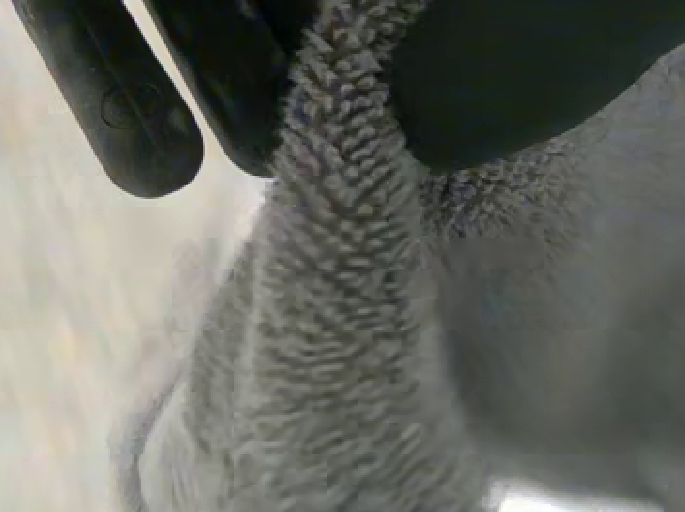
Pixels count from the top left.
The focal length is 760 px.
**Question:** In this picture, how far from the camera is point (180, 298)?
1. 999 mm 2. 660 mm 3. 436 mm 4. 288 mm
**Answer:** 2. 660 mm

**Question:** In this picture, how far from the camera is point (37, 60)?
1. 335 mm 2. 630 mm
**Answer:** 2. 630 mm

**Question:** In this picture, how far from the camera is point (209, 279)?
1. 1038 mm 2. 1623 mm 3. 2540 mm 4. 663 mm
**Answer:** 4. 663 mm

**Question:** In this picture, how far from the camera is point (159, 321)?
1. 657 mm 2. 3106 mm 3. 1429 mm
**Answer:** 1. 657 mm

